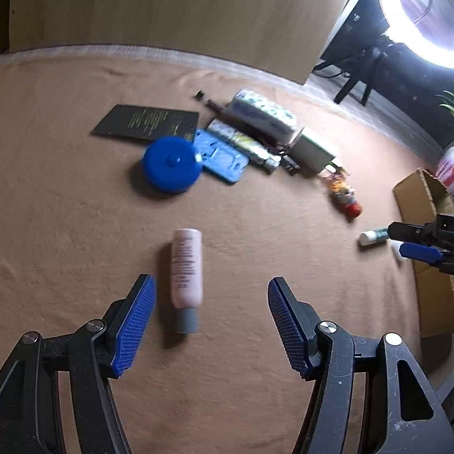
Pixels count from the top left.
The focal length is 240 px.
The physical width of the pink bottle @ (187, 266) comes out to 2.1 centimetres.
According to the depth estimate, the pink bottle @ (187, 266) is 15.4 centimetres from the camera.
